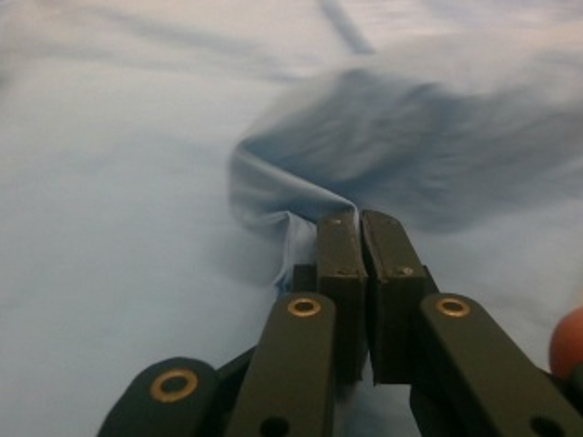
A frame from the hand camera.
What depth does the camera see the blue cloth at (301,206) at in cm? roughly 12.4 centimeters
The point at (312,179) is less than 30 centimeters from camera, true? yes
What's the z-distance of the point at (0,335) from the camera in cm? roughly 13.3 centimeters
Quick check: how far is the point at (184,24) from the blue cloth at (301,206) in cm? roughly 12.7 centimeters
please estimate depth for the point at (184,24)
(in cm) roughly 19.5 centimeters
Of the point at (388,272) and the point at (146,28), which lies nearer to the camera? the point at (388,272)
Tell me the distance from the camera to the point at (79,70). (in cm) roughly 18.8 centimeters
